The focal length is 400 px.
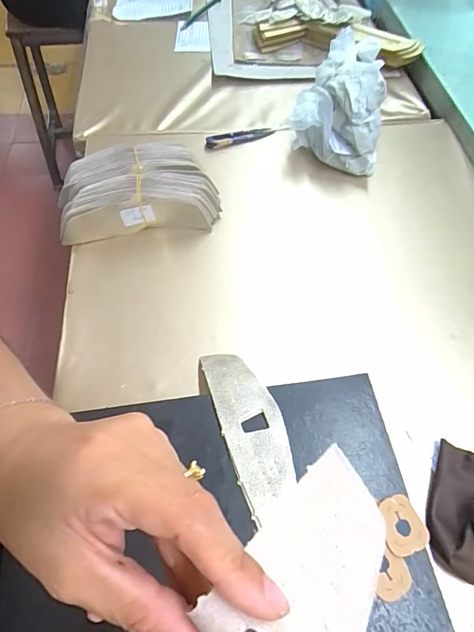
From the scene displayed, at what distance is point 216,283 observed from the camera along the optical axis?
43.3cm

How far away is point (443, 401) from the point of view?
0.38 m

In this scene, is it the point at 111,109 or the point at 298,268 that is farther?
the point at 111,109

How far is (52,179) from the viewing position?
1.54 m

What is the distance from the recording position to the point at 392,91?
0.60 m

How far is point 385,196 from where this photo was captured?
514mm

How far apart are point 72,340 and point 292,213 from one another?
30.2cm

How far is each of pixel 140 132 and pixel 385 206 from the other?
351mm

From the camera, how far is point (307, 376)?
0.36m

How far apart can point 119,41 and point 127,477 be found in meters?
0.84

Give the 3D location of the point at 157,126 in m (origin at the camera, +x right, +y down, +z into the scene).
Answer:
(-0.114, -0.273, 0.571)

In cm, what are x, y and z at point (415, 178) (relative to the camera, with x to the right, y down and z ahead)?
(23.7, -18.2, 52.7)

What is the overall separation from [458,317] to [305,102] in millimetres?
316

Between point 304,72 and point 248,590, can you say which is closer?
point 248,590

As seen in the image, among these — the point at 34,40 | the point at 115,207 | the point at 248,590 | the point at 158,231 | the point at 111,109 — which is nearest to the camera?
the point at 248,590

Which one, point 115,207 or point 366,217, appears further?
point 366,217

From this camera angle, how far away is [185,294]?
426mm

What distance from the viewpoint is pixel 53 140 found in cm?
147.9

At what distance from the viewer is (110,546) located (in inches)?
5.73

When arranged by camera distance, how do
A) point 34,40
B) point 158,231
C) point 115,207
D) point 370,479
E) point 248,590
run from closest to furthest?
1. point 248,590
2. point 370,479
3. point 115,207
4. point 158,231
5. point 34,40

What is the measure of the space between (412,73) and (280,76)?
0.751 ft

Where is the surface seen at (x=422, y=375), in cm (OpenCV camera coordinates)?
(18.1, 5.8, 38.6)

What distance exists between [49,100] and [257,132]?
1391 millimetres
